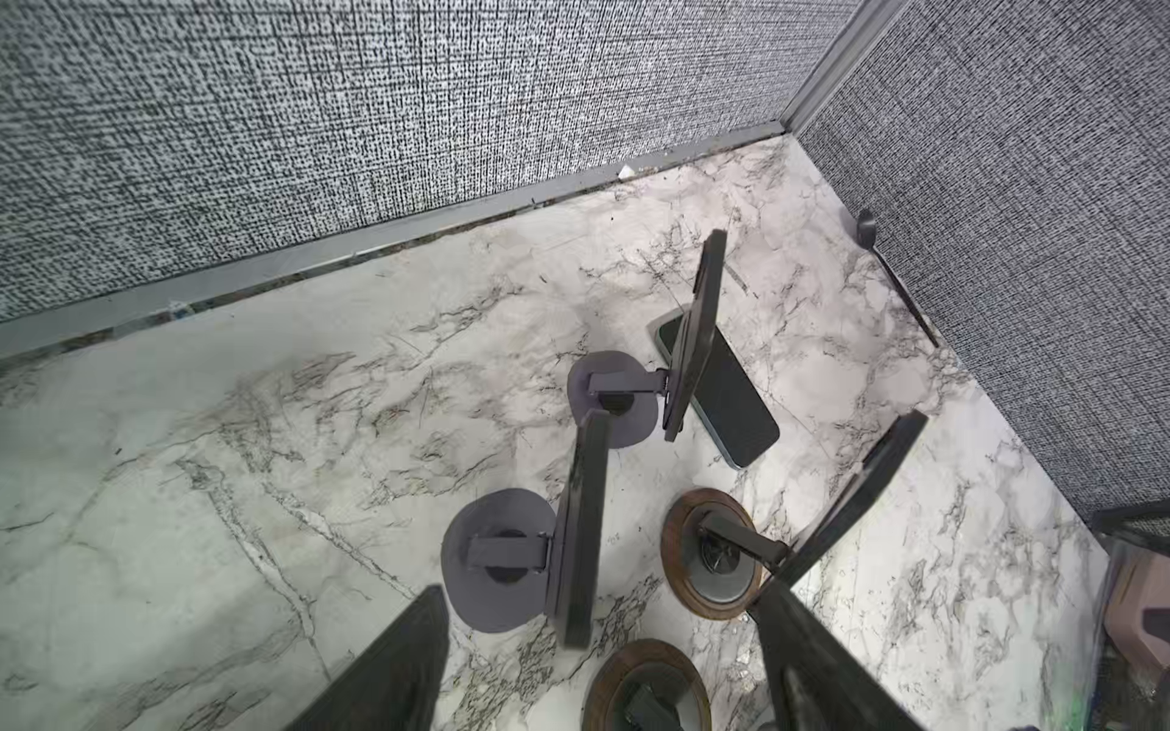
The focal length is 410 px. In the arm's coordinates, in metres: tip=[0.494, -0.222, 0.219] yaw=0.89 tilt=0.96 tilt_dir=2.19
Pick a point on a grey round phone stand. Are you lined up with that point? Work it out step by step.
Grey round phone stand: pixel (491, 564)
Going straight down, the gripper lands at: (562, 606)
Offset right in the image ≈ -0.003 m
Offset up in the image ≈ 0.016 m
Image right, in the arm's axes = (cos(yaw), sin(yaw)) = (cos(0.89), sin(0.89)) = (0.629, 0.777)
Image up, in the arm's axes = (-sin(yaw), cos(yaw)) = (-0.777, 0.629)
Move = offset right · image right + offset up · image up = -0.003 · (0.629, 0.777) + 0.016 · (-0.777, 0.629) = (-0.014, 0.008) m
Goal = tip + move = (0.494, -0.222) + (-0.014, 0.008) = (0.480, -0.214) m
Length of the move = √((-0.014)² + 0.008²) = 0.016 m
Lined up (within 0.02 m)? 0.016 < 0.02, so yes
